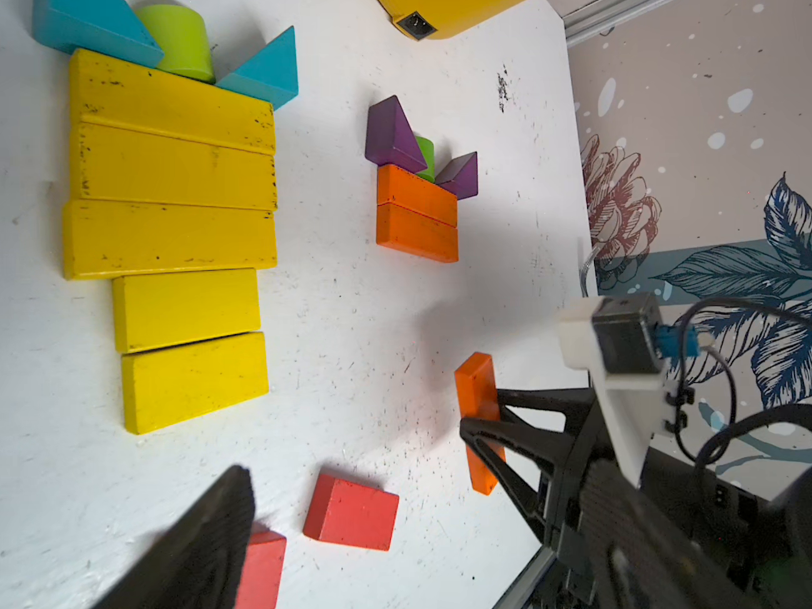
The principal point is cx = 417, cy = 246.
Input: Determine the vector, in cm, from the camera's origin to the purple triangle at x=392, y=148, with components along x right, y forward, z up.
Output: -1.8, 30.2, 6.4
Input: Compute the position of the green cylinder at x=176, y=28 relative to the camera in cm. Axis convention: x right, y forward, z up.
Output: -11.7, 20.4, 9.7
